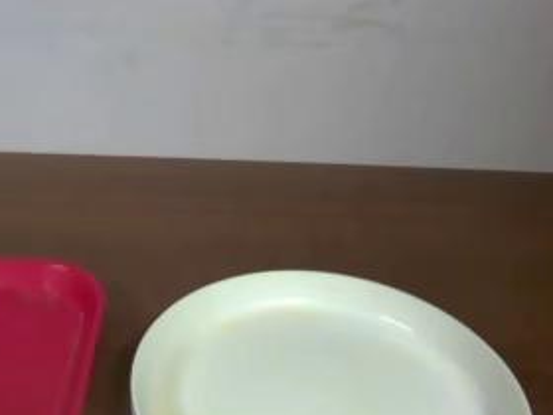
* **estimated depth of the spot at (226, 210):** 53.5 centimeters
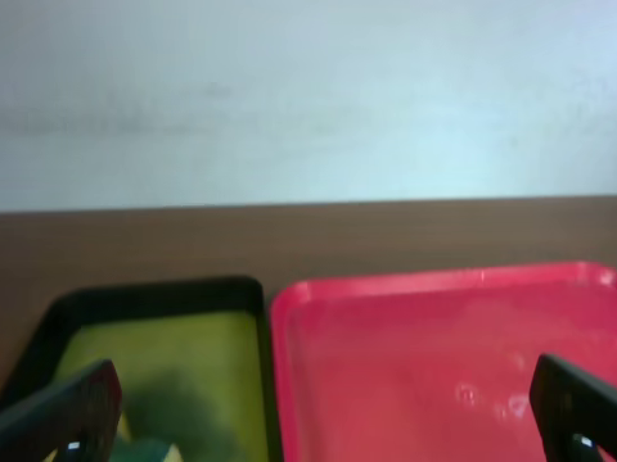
* **estimated depth of the spot at (278, 281):** 47.5 centimeters
